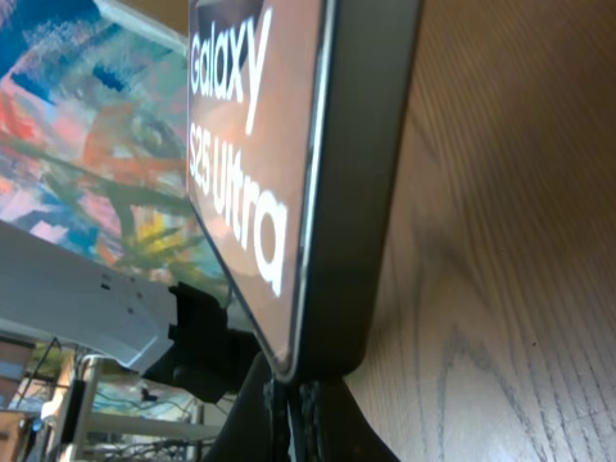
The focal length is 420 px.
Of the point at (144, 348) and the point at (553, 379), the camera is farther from the point at (144, 348).
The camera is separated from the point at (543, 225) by 28.3 cm.
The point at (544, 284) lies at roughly 27.1 cm from the camera.
